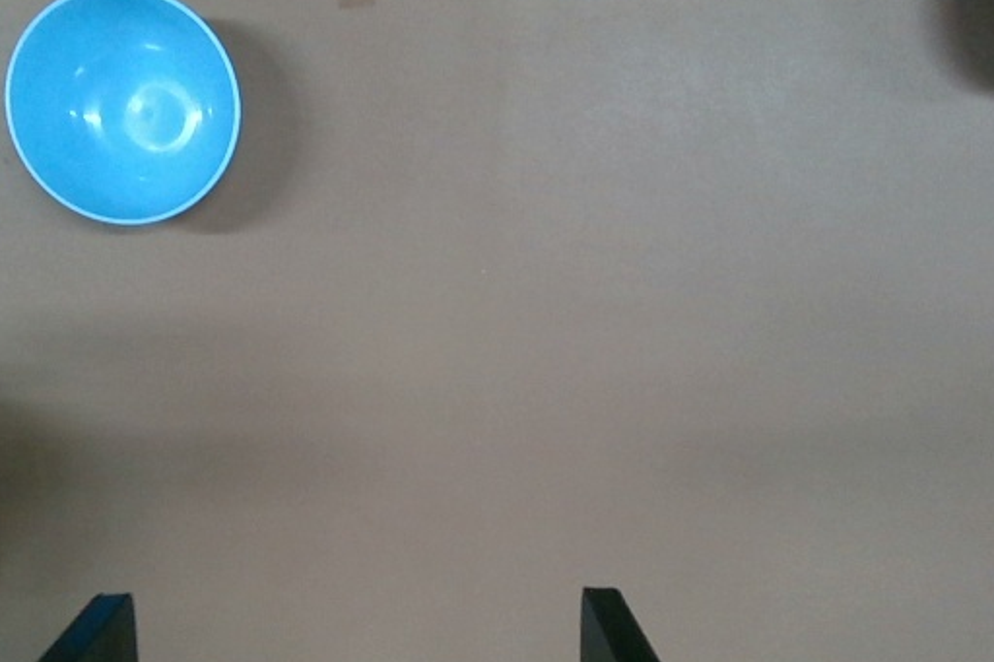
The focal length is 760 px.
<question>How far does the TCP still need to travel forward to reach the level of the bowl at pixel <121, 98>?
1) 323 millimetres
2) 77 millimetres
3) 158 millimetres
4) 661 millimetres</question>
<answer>1)</answer>
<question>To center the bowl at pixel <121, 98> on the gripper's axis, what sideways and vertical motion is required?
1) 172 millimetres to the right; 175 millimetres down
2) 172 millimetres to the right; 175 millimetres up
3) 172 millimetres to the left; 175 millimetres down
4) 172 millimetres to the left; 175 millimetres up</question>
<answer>4)</answer>
